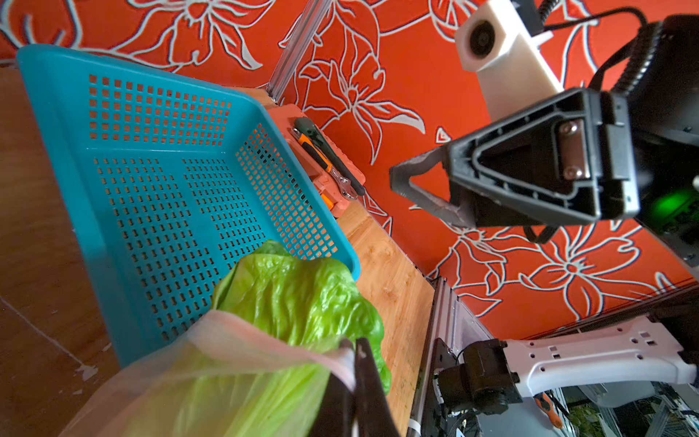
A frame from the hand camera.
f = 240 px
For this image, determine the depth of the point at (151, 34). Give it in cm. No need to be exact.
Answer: 41 cm
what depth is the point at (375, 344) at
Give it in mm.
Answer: 186 mm
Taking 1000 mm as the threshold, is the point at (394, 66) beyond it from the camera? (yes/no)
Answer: No
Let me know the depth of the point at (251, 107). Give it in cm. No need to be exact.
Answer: 43 cm
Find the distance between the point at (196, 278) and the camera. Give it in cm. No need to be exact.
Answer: 31 cm
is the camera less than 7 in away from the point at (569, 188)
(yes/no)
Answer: Yes
